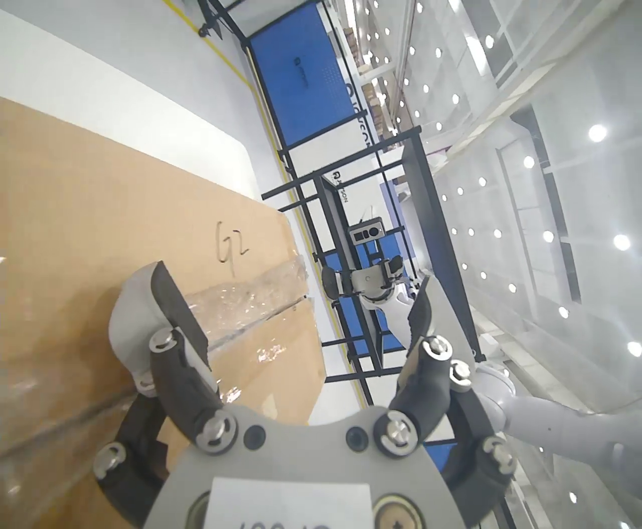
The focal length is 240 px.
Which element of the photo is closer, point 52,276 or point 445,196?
point 52,276

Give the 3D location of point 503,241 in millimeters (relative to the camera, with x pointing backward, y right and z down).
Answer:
(-4744, 4013, -554)

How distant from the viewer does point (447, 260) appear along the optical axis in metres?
0.794

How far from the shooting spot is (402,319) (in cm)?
50.3

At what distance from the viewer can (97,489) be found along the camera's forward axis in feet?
0.240

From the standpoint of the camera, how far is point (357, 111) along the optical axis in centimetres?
272.5

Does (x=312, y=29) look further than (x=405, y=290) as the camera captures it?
Yes

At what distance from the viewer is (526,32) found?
2981 millimetres

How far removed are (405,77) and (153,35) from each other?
4946 mm

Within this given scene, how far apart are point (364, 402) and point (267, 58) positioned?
449.9 centimetres

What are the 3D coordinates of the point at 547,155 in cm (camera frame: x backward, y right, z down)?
(-368.2, 399.6, -188.3)

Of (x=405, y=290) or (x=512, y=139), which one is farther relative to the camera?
(x=512, y=139)

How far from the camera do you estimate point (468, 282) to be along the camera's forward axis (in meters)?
5.718

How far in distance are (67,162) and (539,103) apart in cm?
592.3

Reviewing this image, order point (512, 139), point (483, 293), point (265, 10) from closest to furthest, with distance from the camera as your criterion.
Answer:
point (265, 10), point (512, 139), point (483, 293)

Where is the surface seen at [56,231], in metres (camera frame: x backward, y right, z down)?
(-0.087, -0.097, -0.015)

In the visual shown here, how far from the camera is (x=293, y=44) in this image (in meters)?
2.775

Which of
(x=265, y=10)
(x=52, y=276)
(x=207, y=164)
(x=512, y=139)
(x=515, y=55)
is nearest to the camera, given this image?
(x=52, y=276)

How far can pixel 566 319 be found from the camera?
3843 millimetres

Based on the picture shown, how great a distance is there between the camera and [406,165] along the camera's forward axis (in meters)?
0.927

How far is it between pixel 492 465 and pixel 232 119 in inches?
102.33

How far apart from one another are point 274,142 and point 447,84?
3859 mm

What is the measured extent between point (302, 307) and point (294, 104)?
3337 millimetres
